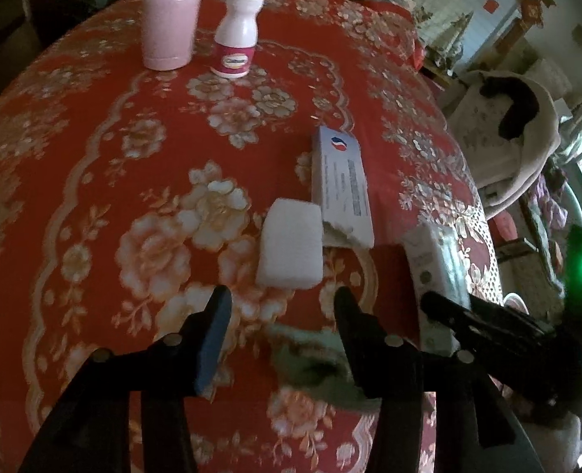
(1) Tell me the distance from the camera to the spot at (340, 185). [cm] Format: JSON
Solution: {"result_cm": 21}
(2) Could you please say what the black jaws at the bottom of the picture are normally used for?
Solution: They are normally used for gripping and picking up objects.
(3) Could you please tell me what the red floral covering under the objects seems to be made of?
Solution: Fabric
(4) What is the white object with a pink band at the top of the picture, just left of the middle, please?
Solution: A small bottle
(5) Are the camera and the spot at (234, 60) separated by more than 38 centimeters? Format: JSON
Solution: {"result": false}
